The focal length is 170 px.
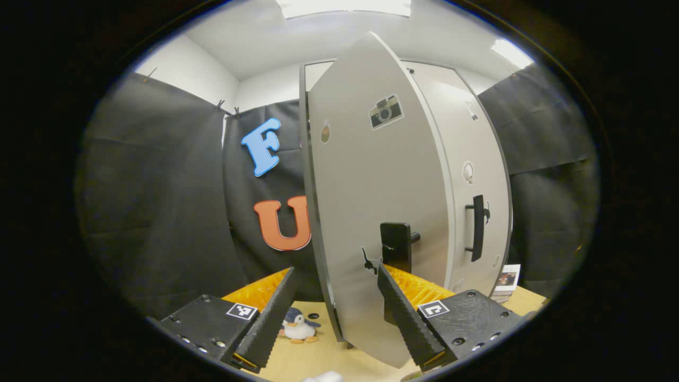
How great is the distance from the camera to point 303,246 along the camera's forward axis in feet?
2.660

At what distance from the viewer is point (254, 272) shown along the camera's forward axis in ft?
2.549

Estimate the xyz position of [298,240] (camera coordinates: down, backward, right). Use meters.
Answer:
(0.275, -0.813, -0.207)

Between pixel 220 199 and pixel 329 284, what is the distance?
73.7 cm

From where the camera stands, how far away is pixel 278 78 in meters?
1.128

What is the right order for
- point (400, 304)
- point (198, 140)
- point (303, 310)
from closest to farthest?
1. point (400, 304)
2. point (198, 140)
3. point (303, 310)

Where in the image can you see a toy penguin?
(298,328)

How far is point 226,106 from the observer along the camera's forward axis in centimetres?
107.0

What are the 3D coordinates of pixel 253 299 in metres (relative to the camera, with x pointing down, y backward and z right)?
(0.078, -0.079, -0.055)

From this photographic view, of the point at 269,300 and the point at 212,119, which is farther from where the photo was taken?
the point at 212,119

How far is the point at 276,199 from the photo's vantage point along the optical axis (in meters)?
0.831

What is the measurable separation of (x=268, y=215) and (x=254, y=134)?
53.3 cm

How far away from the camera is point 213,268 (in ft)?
1.842

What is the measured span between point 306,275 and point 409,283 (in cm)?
85.4

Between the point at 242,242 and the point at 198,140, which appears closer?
the point at 198,140

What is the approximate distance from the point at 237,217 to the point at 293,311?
609 mm

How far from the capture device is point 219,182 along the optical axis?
73.0cm

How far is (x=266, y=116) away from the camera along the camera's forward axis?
2.820 ft
